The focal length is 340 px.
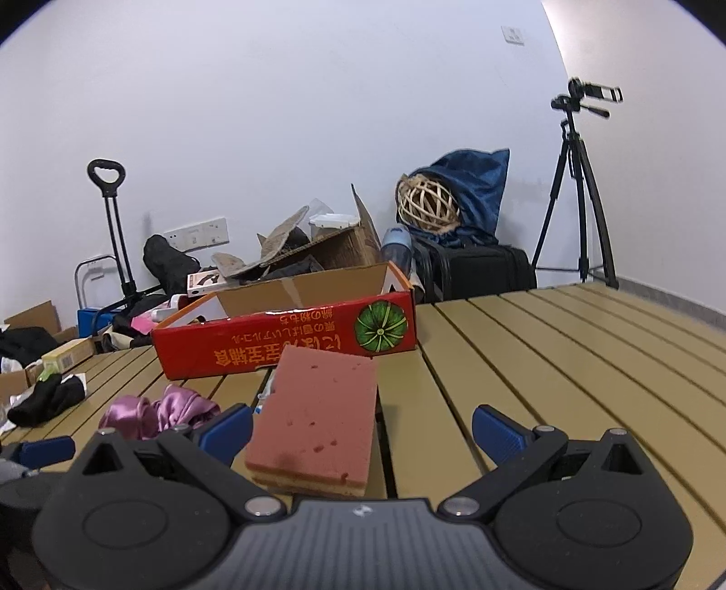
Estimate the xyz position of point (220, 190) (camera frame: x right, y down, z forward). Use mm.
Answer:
(-502, -478, 1036)

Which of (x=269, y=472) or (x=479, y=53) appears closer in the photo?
(x=269, y=472)

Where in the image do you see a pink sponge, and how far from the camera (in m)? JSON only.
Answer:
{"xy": [318, 422], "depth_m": 0.199}

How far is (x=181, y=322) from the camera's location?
0.45 m

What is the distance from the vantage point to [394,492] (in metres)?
0.20

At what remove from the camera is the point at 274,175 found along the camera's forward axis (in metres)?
1.04

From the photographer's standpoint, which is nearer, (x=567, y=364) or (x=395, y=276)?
(x=567, y=364)

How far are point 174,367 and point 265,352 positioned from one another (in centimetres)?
13.3

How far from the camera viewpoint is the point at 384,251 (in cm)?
73.5

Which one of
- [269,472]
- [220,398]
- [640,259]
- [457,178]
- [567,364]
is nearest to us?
[269,472]

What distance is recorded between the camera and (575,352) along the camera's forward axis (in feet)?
1.03

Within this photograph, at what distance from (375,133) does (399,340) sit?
3.007ft

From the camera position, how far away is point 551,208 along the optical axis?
896 millimetres

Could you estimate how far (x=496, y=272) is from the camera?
75.6 cm

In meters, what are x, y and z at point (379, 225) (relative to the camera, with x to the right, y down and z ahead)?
(0.049, -0.346, 1.107)

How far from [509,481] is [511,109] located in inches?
53.59

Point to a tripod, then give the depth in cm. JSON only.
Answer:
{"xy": [581, 192], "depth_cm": 81.9}

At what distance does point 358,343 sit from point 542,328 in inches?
9.36

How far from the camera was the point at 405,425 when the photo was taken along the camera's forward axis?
0.839 feet
